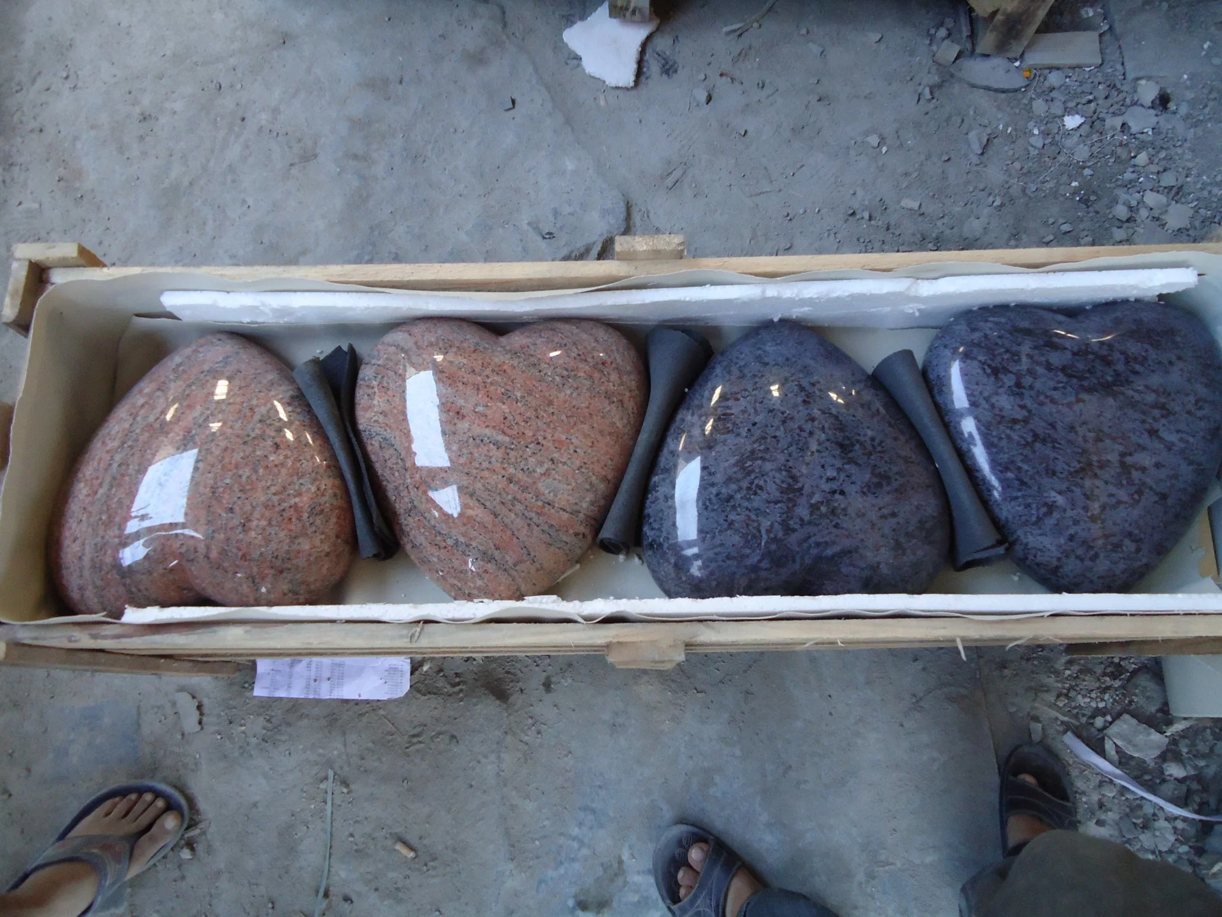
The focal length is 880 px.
70 mm wide hole, the flip-flop sandal near (1035, 797) pass or not No.
700 mm wide hole, the pink granite heart near (205, 490) pass or not Yes.
90 mm wide hole, the wooden offcut near (1062, 50) pass or not Yes.
200 mm wide hole, the polished granite heart near (792, 481) pass or not No.
Is the wooden offcut near (1062, 50) the larger one, or is the black foam tube near (659, 412)? The black foam tube.
how far is it the pink granite heart near (205, 490) to the flip-flop sandal near (1035, 797) About 1332 mm.
I need to know which is nearer the camera, the polished granite heart near (792, 481) or the wooden offcut near (1062, 50). The polished granite heart.
